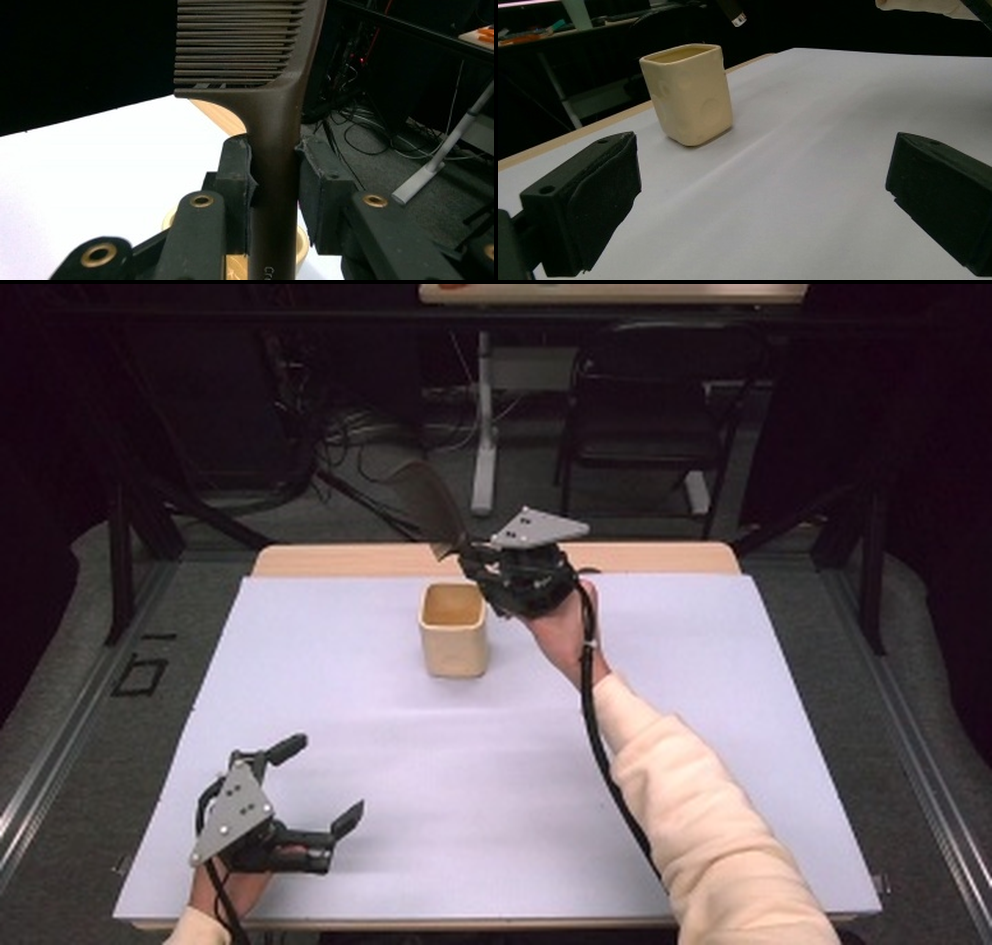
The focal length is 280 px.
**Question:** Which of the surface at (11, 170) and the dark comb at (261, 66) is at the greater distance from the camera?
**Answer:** the surface at (11, 170)

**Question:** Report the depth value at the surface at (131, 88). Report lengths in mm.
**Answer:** 798 mm

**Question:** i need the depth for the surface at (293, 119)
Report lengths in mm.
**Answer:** 82 mm

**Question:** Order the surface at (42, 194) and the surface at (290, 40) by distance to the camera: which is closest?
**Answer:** the surface at (290, 40)

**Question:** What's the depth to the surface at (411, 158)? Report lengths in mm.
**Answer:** 1498 mm

